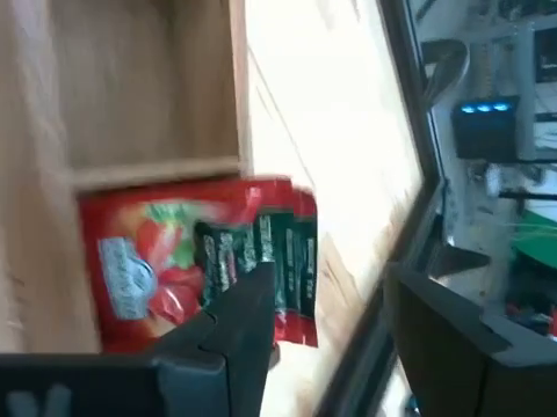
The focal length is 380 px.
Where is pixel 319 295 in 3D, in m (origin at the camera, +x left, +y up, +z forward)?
(-0.032, -0.068, 0.291)

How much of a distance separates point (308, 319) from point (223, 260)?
0.139 ft

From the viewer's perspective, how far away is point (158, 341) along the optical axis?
6.4cm

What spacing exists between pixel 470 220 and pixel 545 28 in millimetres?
1809

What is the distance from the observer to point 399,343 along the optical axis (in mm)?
92

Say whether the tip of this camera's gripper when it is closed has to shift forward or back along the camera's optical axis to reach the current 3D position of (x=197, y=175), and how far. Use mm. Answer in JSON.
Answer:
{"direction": "forward", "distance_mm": 31}

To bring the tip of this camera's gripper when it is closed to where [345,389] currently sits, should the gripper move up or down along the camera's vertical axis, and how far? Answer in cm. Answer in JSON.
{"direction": "down", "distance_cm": 13.3}

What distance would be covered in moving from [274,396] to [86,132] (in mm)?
207

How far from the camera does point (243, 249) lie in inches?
5.45

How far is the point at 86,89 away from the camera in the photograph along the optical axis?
14.7cm

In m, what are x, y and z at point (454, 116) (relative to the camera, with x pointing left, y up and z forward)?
(-1.479, 0.776, 3.106)

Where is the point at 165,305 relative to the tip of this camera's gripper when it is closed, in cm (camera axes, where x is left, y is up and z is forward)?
(5.6, -1.6, 3.0)

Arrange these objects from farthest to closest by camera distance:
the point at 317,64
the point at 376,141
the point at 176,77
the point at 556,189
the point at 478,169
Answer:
the point at 478,169 > the point at 556,189 > the point at 376,141 > the point at 317,64 > the point at 176,77

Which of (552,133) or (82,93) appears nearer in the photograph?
(82,93)

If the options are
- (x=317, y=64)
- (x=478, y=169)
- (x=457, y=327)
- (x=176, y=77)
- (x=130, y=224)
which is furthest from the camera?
(x=478, y=169)

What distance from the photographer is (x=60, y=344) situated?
118 millimetres

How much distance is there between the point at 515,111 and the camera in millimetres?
2818

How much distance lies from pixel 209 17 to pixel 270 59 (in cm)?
8.8

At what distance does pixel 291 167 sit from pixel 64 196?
166mm

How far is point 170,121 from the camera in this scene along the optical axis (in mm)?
171

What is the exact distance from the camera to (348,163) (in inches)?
12.21

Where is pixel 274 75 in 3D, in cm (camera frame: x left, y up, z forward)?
(0.2, 8.2, 23.3)

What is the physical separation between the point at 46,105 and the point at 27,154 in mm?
41

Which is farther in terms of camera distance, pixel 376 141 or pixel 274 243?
pixel 376 141

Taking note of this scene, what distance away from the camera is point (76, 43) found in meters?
0.143

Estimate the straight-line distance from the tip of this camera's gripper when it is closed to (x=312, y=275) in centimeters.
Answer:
4.0

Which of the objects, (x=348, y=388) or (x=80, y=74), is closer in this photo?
(x=80, y=74)
